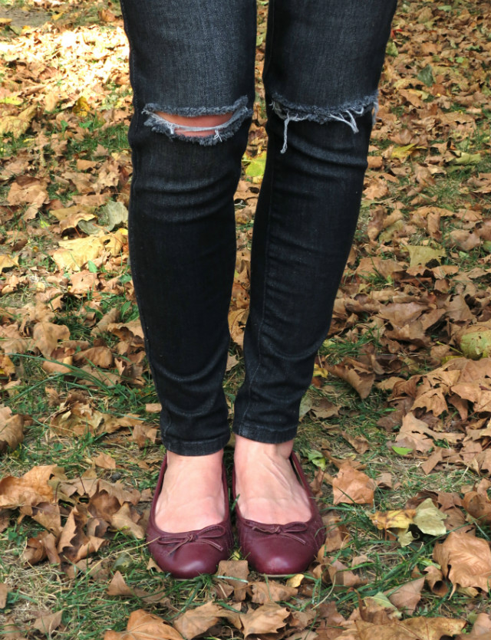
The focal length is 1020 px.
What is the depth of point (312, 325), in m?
1.057
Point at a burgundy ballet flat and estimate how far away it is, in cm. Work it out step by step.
Pixel: (281, 537)
Endpoints: (255, 568), (313, 496)
Size in pixels = √((313 - 255)² + (568 - 496)²) = 92 px
Real size ≈ 9.7 cm
Distance from the camera = focal length · real size / size in pixels = 1020 · 9.7 / 92 = 107.5 cm
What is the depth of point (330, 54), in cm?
92.0
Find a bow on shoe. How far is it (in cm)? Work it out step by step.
Pixel: (193, 537)
Endpoints: (155, 541), (224, 533)
Size in pixels = √((224 - 155)² + (541 - 533)²) = 69 px
Real size ≈ 7.3 cm
Distance from the camera = focal length · real size / size in pixels = 1020 · 7.3 / 69 = 107.9 cm
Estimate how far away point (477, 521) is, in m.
1.117
